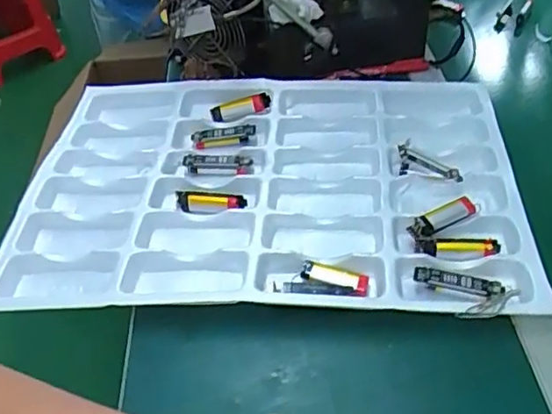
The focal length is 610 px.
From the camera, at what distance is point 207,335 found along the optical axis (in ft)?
1.55

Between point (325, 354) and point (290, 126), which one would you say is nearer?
point (325, 354)

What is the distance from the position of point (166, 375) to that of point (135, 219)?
0.523ft

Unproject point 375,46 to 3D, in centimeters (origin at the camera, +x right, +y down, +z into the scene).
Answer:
(12.1, -19.6, 74.0)

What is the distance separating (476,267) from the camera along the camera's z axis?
49.8 centimetres

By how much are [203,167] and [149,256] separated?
0.433 feet

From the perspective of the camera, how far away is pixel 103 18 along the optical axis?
2.03m

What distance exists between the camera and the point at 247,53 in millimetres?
756

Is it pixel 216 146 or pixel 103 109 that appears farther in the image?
pixel 103 109

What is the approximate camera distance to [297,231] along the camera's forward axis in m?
0.55

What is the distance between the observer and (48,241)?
56.6 centimetres

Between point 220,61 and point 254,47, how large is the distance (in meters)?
0.05

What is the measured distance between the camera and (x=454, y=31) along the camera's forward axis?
2.473ft

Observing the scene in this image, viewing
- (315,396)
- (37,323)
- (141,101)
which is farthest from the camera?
(141,101)

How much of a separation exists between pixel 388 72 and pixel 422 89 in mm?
90

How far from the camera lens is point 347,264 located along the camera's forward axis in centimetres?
50.8

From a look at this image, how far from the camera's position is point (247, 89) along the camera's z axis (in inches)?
27.17

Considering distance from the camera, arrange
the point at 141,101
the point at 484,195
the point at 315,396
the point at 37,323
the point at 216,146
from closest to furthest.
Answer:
the point at 315,396 → the point at 37,323 → the point at 484,195 → the point at 216,146 → the point at 141,101

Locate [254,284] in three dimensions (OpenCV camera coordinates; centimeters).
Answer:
(-1.7, 6.2, 48.2)

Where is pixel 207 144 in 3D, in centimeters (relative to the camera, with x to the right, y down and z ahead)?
(-7.3, -6.7, 65.1)

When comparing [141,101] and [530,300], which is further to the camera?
[141,101]

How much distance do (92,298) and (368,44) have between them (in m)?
0.44

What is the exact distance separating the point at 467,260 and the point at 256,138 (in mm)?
259
